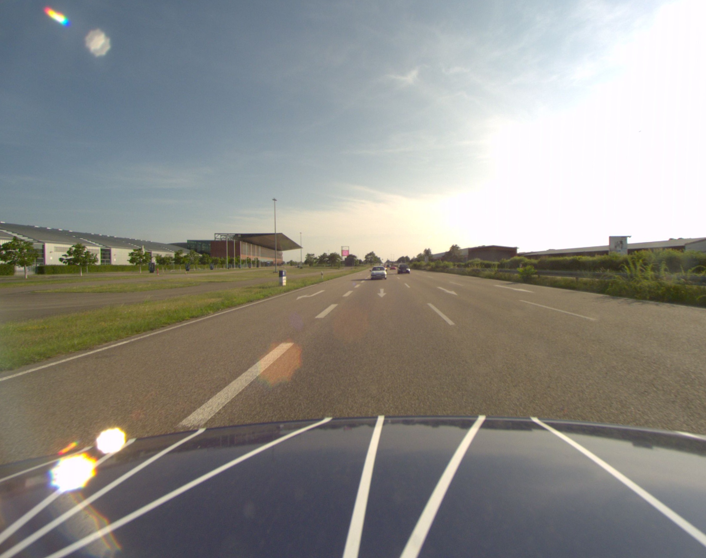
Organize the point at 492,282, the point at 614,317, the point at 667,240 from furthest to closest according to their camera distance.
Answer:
the point at 667,240 > the point at 492,282 > the point at 614,317

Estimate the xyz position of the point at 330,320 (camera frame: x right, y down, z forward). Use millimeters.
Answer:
(-642, 1249, 9309)

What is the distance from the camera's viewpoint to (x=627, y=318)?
732cm

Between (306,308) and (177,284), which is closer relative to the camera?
(306,308)

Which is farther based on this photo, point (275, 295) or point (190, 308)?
point (275, 295)

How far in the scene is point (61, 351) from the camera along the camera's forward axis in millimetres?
7116

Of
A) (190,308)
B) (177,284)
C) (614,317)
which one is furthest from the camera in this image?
(177,284)

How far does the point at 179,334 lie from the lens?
8400 millimetres

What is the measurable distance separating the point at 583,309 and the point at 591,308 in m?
0.43

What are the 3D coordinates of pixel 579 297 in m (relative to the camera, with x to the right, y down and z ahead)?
(9.40, 0.76, 11.50)

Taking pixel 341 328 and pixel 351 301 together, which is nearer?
pixel 341 328

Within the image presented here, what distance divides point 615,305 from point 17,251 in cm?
6563

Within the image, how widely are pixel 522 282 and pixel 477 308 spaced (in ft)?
37.1

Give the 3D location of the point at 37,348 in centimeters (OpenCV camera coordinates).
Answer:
(-709, 156, 761)

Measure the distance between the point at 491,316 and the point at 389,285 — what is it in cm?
1397

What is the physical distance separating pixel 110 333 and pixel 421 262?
6914cm

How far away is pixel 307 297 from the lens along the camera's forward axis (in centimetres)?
1643

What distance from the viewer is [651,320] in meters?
6.92

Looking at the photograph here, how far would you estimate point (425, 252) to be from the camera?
235 feet

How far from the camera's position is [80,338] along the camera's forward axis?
28.0 feet

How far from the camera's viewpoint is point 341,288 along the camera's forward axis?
21850 millimetres

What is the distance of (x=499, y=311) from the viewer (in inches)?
368

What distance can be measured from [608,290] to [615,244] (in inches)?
2133
